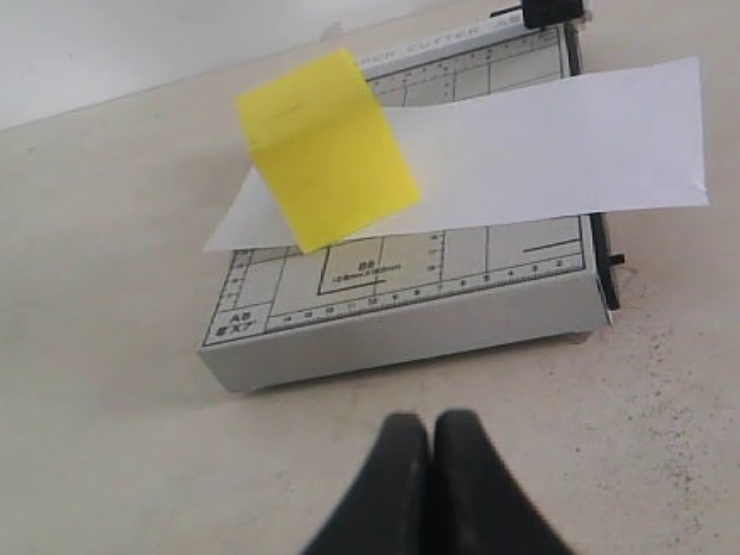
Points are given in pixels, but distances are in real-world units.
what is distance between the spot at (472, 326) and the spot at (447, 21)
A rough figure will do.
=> 35cm
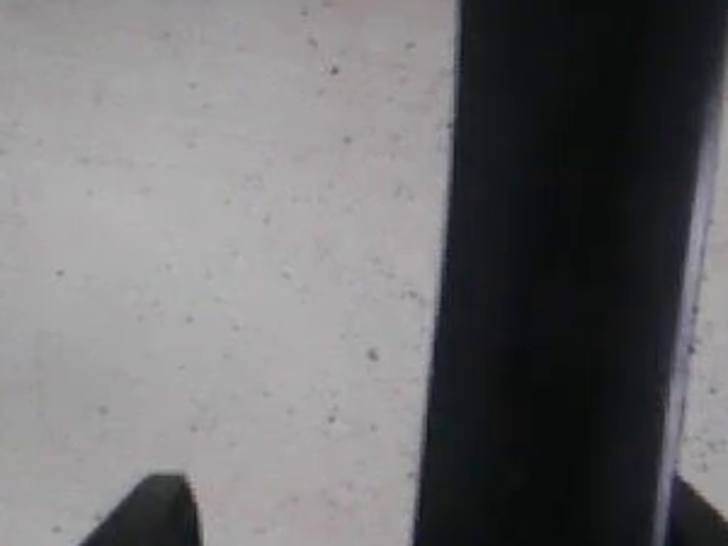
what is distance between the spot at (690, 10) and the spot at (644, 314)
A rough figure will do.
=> 2cm
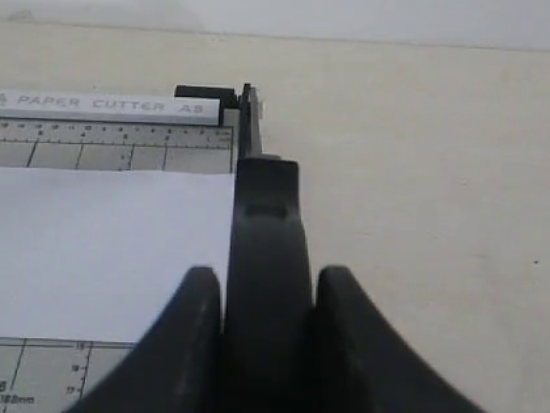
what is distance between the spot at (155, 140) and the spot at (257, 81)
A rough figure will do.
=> 15cm
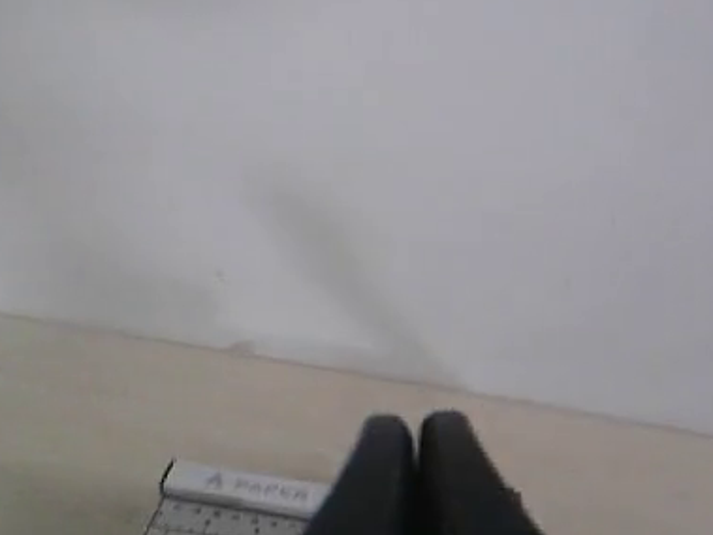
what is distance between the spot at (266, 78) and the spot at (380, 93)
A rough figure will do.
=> 7cm
